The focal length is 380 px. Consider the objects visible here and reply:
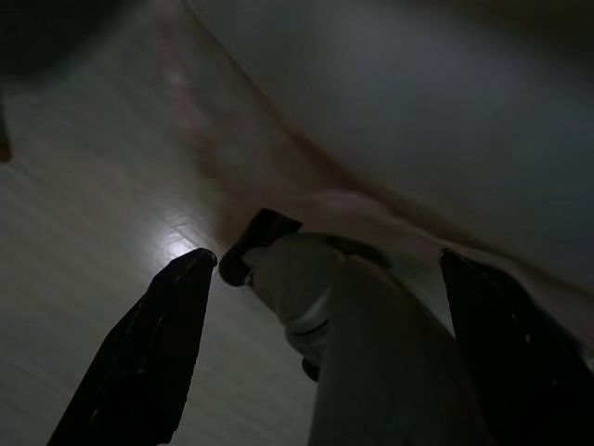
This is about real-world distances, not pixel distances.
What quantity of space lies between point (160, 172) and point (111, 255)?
14.7 cm

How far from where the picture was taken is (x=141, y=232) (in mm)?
560

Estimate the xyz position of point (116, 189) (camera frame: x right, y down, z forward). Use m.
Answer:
(-0.265, -0.048, 0.544)

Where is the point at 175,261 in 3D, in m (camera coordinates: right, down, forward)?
(-0.031, 0.010, 0.096)

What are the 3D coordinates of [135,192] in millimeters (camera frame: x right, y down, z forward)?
(-238, -43, 548)

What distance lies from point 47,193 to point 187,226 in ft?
0.651

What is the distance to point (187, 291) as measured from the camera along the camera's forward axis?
0.088 metres

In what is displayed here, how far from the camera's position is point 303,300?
25.3 cm

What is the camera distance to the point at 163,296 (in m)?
0.081

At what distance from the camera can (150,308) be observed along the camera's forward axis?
0.078 meters

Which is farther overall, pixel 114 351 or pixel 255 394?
pixel 255 394

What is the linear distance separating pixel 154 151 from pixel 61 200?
153 millimetres

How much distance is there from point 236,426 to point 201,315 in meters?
0.630

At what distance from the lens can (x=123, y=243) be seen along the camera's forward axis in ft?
1.839

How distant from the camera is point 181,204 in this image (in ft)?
1.831

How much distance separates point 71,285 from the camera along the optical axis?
1.841ft

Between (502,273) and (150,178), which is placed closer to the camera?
(502,273)

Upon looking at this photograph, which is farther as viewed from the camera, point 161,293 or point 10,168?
point 10,168

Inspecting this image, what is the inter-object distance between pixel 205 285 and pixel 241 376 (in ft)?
1.889

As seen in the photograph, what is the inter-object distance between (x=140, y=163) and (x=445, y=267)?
513mm

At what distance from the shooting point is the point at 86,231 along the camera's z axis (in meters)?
0.550
